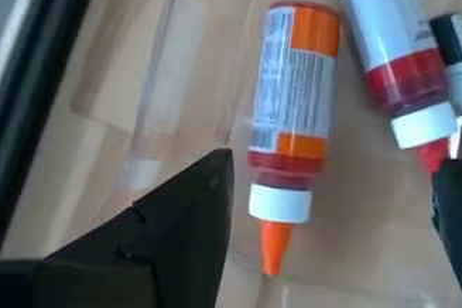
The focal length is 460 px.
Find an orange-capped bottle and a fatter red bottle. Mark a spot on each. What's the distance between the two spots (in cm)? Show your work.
Orange-capped bottle: pixel (290, 123), depth ≈ 20.4 cm
Fatter red bottle: pixel (385, 31), depth ≈ 21.8 cm
Gap across the image ≈ 6.2 cm
Depth gap = 21.8 - 20.4 = 1.4 cm
Distance = sqrt(gap across the image^2 + depth gap^2) = sqrt(6.2^2 + 1.4^2) = 6.4 cm
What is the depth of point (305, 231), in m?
0.237
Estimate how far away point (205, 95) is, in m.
0.252
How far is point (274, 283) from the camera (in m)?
0.234
